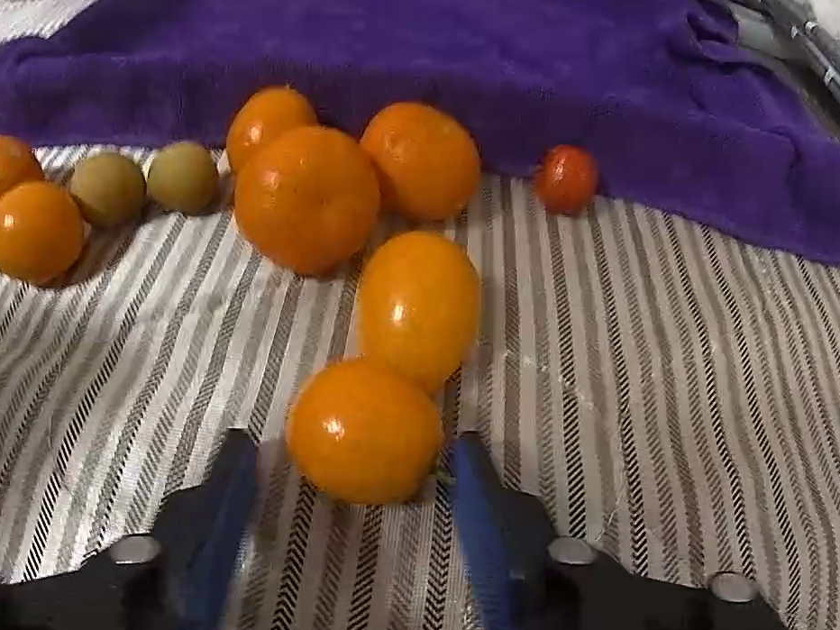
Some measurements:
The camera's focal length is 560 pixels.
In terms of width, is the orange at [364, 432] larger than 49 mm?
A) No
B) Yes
A) No
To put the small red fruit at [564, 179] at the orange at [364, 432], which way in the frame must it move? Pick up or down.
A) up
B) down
B) down
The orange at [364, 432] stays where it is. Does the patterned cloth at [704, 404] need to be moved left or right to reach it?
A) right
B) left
B) left
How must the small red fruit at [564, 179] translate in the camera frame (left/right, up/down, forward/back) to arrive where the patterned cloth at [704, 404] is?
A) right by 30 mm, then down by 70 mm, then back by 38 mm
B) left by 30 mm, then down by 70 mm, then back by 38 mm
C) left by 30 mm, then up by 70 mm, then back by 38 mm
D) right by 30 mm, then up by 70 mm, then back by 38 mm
A) right by 30 mm, then down by 70 mm, then back by 38 mm
